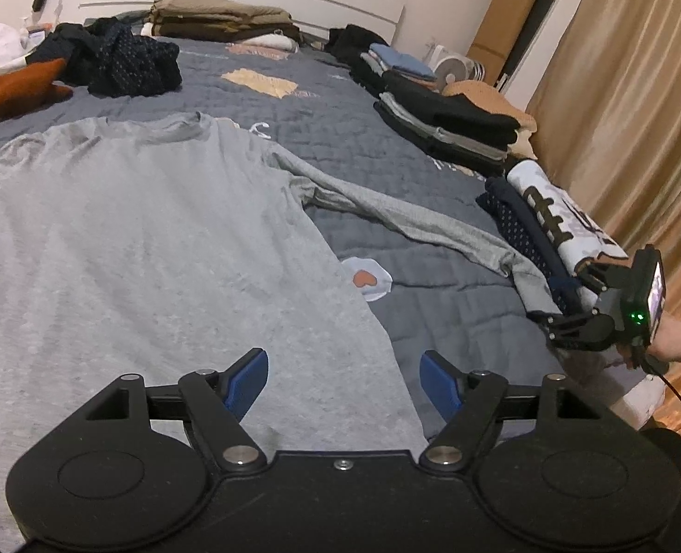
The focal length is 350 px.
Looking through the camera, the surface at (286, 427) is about 21.5 centimeters away.
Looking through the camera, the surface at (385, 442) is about 22.9 centimeters away.
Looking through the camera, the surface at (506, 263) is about 46.0 centimeters away.
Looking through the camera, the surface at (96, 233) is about 26.8 centimeters away.
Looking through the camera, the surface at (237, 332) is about 25.5 centimeters away.
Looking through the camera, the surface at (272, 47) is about 124.1 centimeters away.
